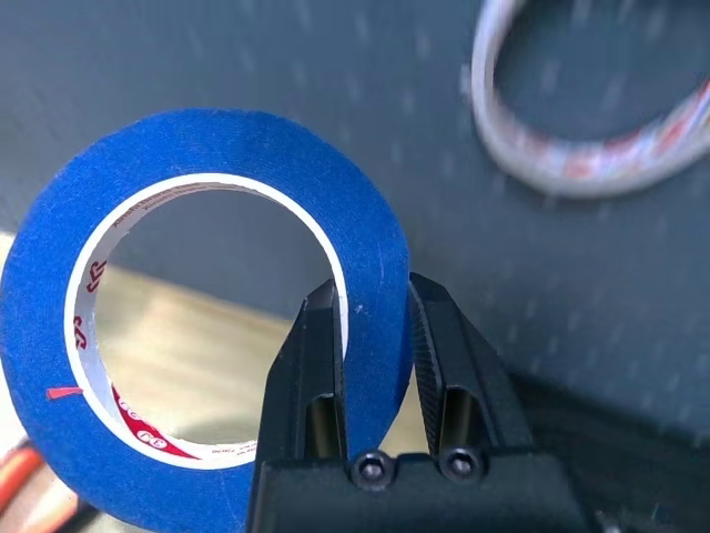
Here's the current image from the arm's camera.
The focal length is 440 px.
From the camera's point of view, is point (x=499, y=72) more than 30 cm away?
No
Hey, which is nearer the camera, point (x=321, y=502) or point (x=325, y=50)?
point (x=321, y=502)
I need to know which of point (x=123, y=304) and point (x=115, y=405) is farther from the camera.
point (x=123, y=304)
